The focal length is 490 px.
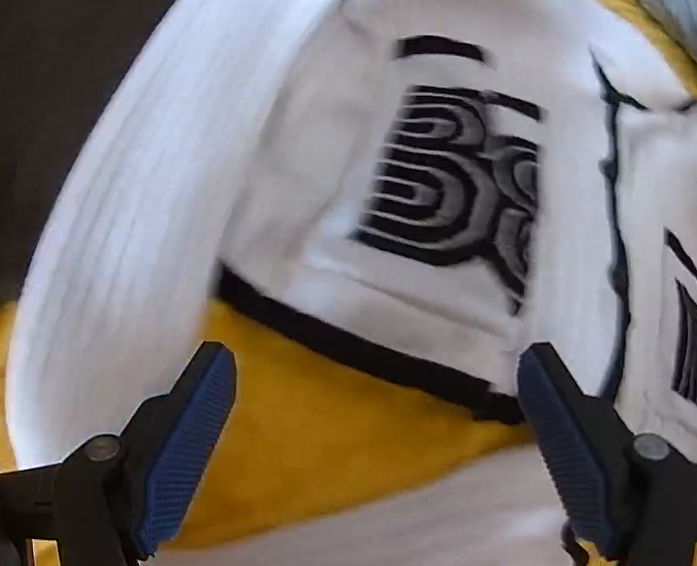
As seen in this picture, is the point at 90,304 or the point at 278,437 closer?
the point at 90,304

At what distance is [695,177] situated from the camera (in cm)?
26.7

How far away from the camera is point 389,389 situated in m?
0.160

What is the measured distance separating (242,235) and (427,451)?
9.2cm

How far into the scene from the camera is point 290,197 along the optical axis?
156 millimetres

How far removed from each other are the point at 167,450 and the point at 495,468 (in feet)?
0.366

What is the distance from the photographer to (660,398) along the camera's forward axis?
0.661 feet

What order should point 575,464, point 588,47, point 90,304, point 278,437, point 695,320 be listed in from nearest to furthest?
point 575,464 → point 90,304 → point 278,437 → point 695,320 → point 588,47

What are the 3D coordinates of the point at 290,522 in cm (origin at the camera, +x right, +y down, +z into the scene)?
(-1.8, 7.2, 13.2)

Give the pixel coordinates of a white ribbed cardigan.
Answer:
(445,61)

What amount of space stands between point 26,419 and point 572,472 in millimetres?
121

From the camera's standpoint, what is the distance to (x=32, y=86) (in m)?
0.132

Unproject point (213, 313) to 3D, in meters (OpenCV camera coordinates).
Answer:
(-0.041, 0.010, 0.144)

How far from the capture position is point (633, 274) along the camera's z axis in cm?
21.8

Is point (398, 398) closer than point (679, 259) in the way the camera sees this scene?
Yes

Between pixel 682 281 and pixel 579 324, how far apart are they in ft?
0.370

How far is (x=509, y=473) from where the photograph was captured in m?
0.149

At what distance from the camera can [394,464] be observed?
0.492 feet
